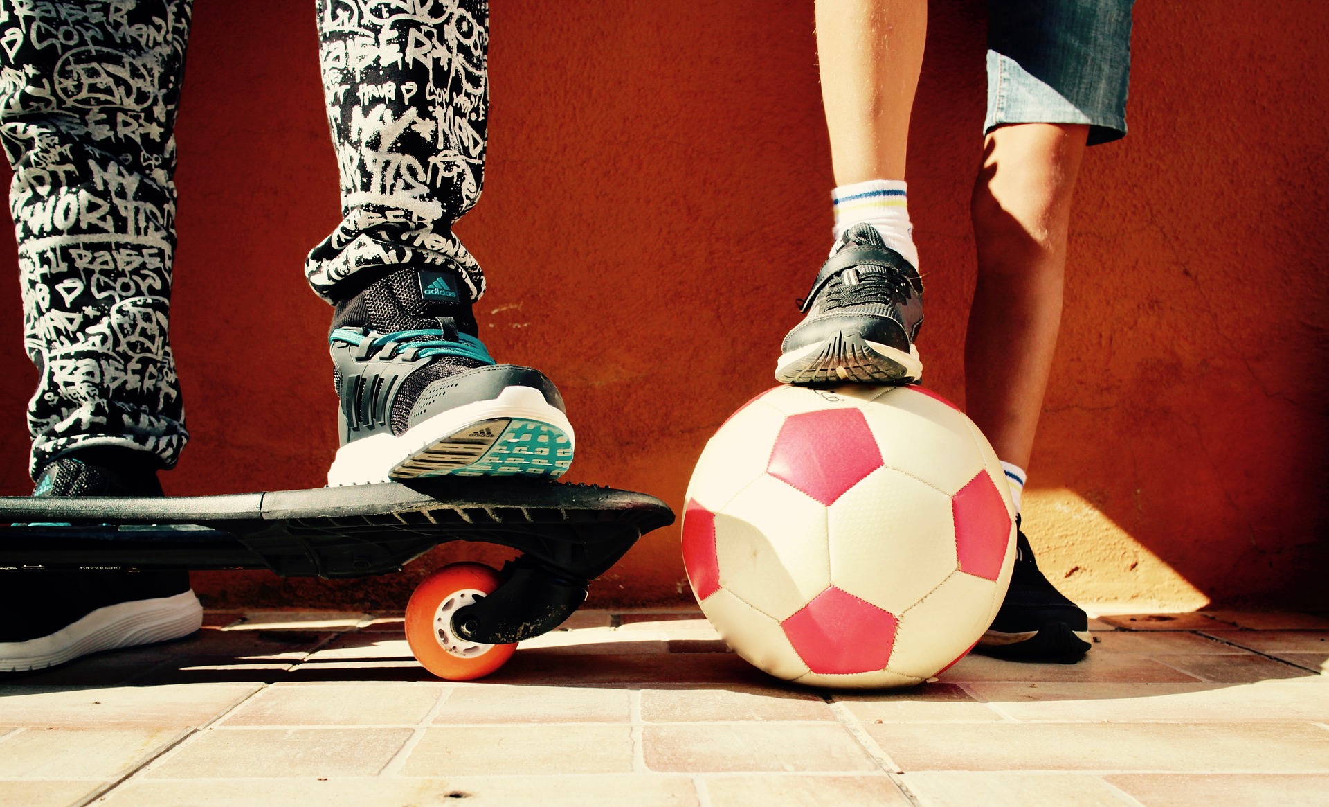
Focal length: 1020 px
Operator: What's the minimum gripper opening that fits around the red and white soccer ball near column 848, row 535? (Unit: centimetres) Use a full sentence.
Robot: For the red and white soccer ball near column 848, row 535, the width is 21.3 centimeters.
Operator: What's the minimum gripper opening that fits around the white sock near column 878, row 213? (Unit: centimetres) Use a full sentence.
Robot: For the white sock near column 878, row 213, the width is 7.4 centimeters.
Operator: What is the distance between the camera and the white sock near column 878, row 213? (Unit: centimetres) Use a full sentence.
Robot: The white sock near column 878, row 213 is at a depth of 74.9 centimeters.
